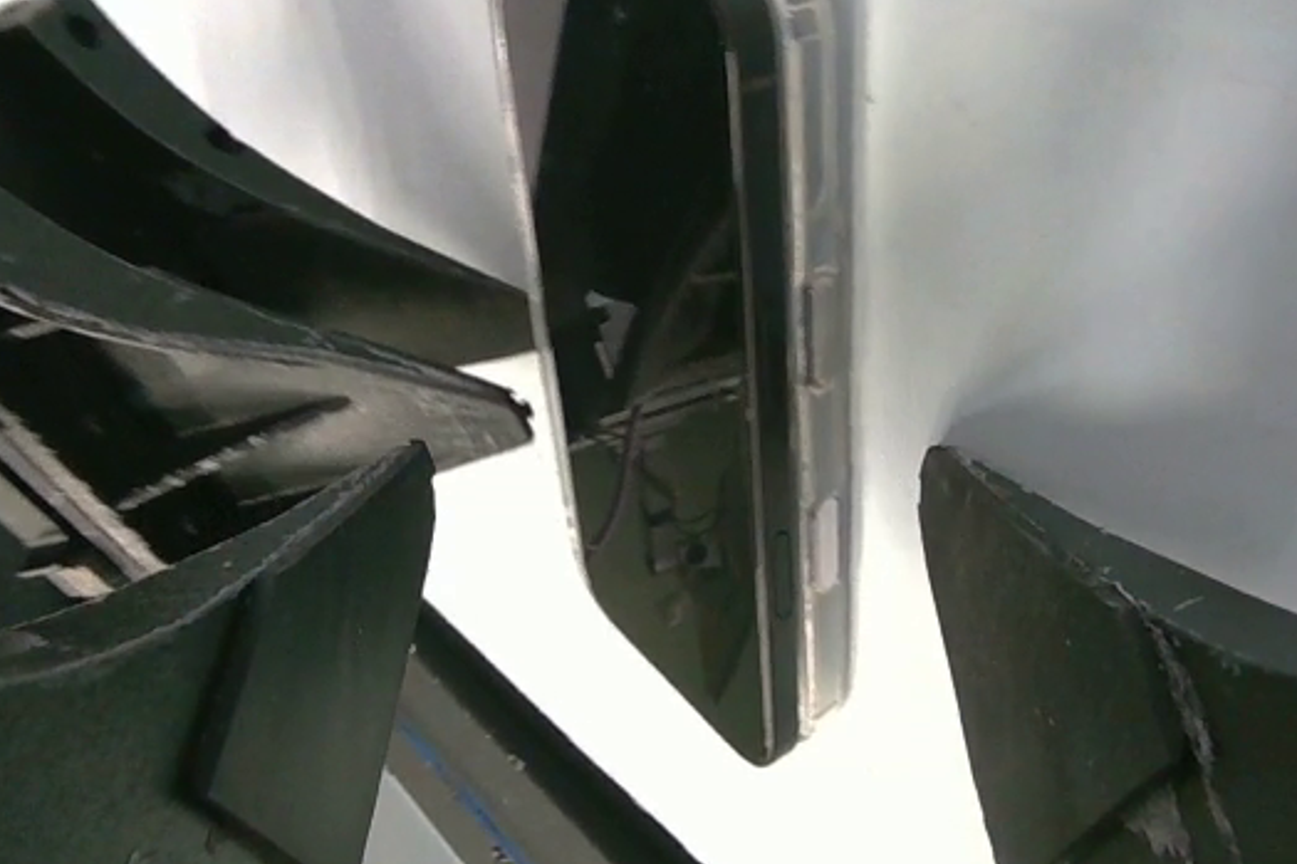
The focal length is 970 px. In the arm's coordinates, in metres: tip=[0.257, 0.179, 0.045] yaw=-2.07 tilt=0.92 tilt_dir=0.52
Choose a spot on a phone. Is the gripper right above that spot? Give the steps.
Phone: at (669, 68)
Where the gripper would land: (728, 437)
Error right in the picture ≈ -0.009 m
Error up in the picture ≈ 0.057 m
Picture right, in the arm's axes = (cos(yaw), sin(yaw)) = (cos(-2.07), sin(-2.07)) = (-0.479, -0.878)
Picture up, in the arm's axes = (-sin(yaw), cos(yaw)) = (0.878, -0.479)
Move = error right · picture right + error up · picture up = -0.009 · (-0.479, -0.878) + 0.057 · (0.878, -0.479) = (0.054, -0.019) m
Goal = tip + move = (0.257, 0.179) + (0.054, -0.019) = (0.311, 0.160) m
Distance to move = √(0.054² + (-0.019)²) = 0.057 m
Lined up (within 0.02 m)? 0.057 ≥ 0.02, so no
